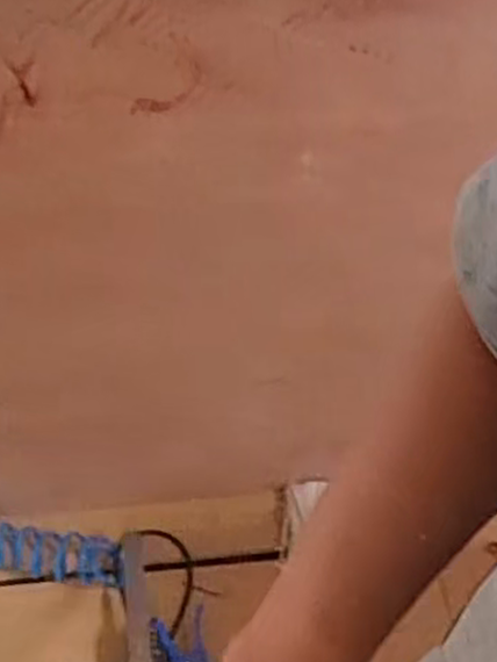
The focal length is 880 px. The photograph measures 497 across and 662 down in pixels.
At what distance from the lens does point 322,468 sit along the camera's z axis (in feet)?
4.822

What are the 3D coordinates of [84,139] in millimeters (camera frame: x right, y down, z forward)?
(-174, -202, 933)

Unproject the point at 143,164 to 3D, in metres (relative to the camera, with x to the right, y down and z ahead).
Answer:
(-0.115, -0.181, 0.959)

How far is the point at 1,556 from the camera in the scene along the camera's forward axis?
1.423m

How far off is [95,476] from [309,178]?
652 millimetres

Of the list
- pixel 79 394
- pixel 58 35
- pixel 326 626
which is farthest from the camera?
pixel 79 394

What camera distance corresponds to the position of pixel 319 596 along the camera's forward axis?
39.6 cm

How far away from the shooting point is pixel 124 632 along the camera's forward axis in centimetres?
133.2

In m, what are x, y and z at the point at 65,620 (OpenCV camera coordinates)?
(-0.286, 0.452, 1.358)

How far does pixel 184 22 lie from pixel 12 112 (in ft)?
0.652

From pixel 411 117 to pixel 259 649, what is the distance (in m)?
0.705

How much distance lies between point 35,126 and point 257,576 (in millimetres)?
805

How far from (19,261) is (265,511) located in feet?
2.282

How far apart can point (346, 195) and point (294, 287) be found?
159 mm

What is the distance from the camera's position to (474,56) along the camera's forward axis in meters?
0.921

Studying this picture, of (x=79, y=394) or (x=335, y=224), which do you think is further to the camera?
(x=79, y=394)

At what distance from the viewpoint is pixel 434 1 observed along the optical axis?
87.0 cm

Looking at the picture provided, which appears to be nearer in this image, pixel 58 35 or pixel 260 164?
pixel 58 35

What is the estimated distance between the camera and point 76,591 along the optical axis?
138.7 centimetres

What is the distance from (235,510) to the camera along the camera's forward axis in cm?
152.4

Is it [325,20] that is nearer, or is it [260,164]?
[325,20]

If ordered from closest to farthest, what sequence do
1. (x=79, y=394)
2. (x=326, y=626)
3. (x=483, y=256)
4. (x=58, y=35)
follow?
(x=483, y=256)
(x=326, y=626)
(x=58, y=35)
(x=79, y=394)

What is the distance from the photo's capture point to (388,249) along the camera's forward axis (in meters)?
1.122
